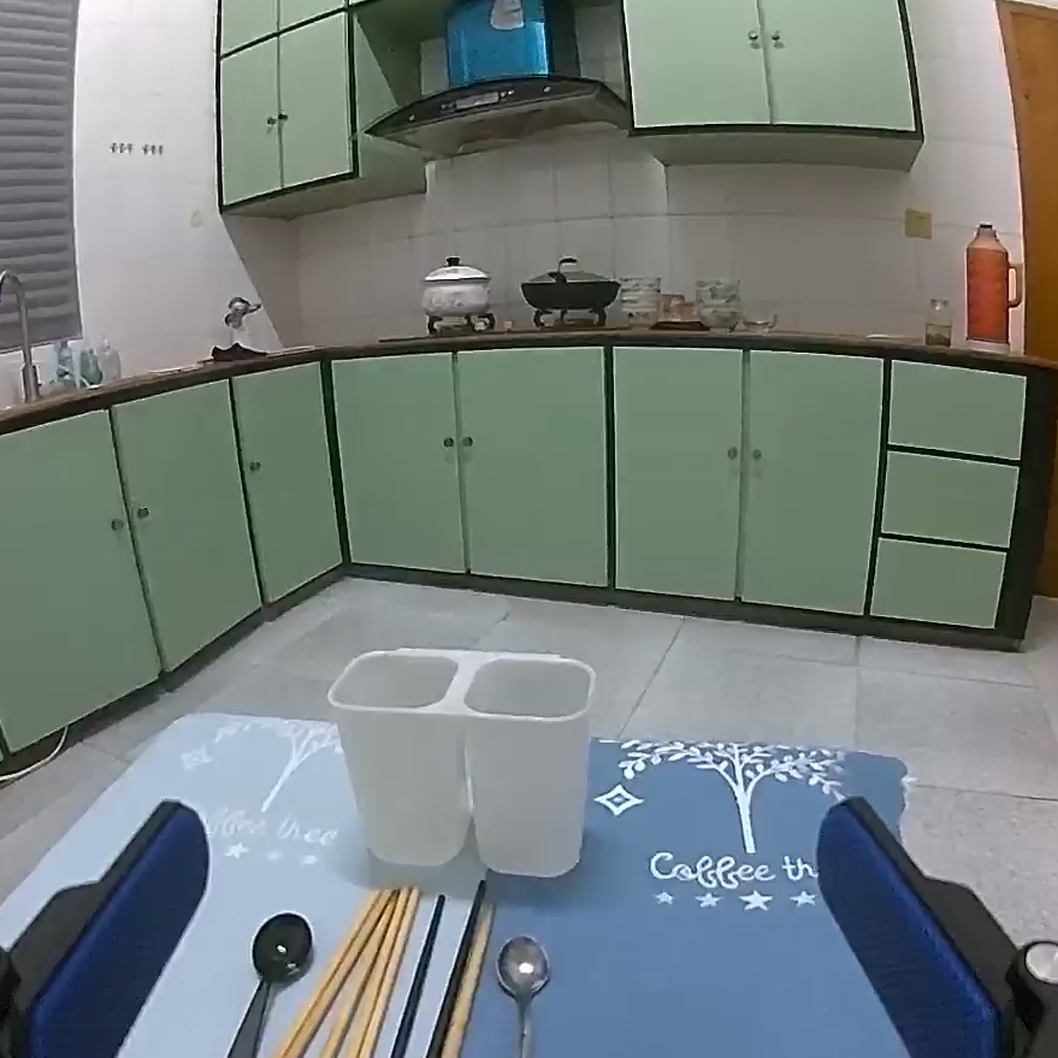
(1) Viewed from the camera, which direction does the metal spoon located at (521, 959) move if it trades places with the dark spoon located at (281, 949): right or left?
a: left b: right
Solution: a
(2) Is the dark spoon located at (281, 949)'s pixel column index in the image higher than the metal spoon located at (521, 959)'s?
a: yes b: no
Solution: b
